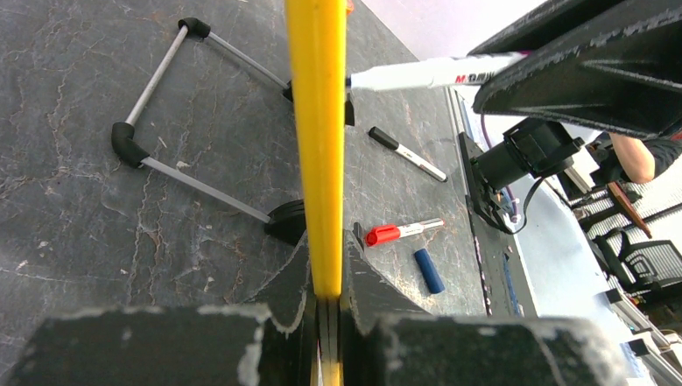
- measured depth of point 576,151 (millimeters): 498
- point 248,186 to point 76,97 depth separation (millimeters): 54
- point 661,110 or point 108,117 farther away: point 108,117
